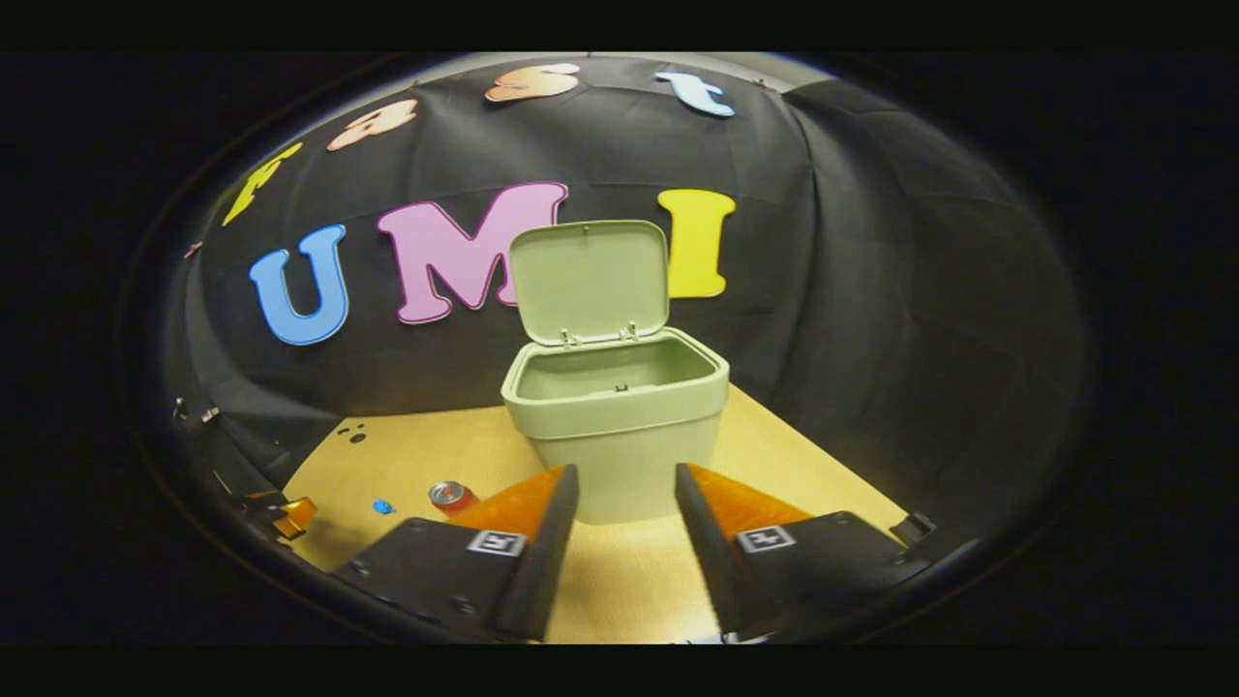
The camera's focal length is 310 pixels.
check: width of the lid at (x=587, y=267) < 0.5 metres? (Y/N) Y
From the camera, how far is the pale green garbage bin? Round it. Approx. 0.25 metres
